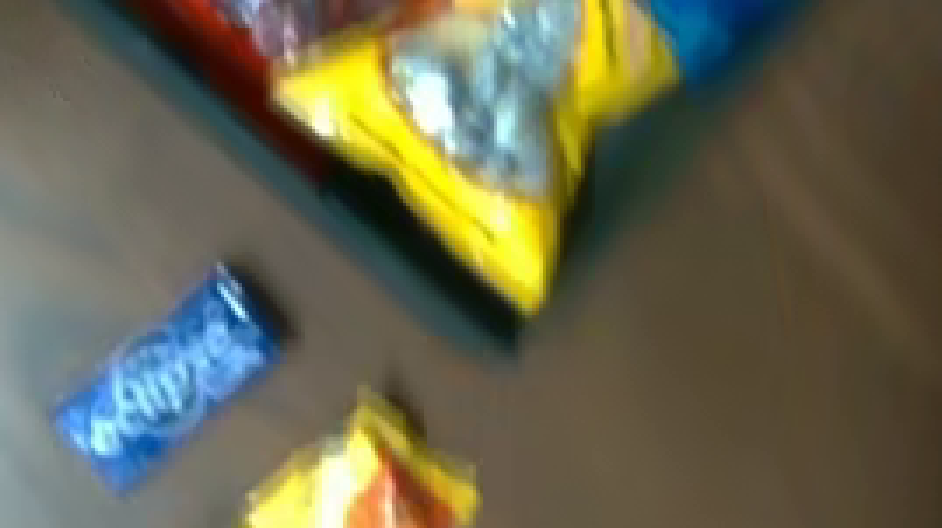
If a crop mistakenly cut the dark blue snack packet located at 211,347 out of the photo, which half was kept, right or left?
right
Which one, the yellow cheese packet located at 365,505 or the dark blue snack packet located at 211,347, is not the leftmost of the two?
the yellow cheese packet
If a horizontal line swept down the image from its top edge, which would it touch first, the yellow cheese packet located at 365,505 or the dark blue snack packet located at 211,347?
the dark blue snack packet
